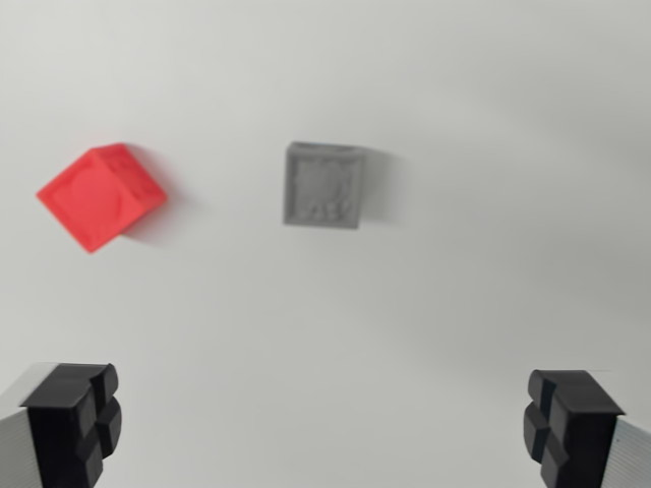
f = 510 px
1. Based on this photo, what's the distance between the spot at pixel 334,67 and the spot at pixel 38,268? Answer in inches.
About 11.4 inches apart.
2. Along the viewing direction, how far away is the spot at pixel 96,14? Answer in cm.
Roughly 37.3 centimetres.
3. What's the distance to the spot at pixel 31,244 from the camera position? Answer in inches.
That's 16.6 inches.
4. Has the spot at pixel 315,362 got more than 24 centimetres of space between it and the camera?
yes
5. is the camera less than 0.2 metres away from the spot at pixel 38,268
no
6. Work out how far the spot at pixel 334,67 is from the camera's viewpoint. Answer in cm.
38.3 centimetres from the camera.
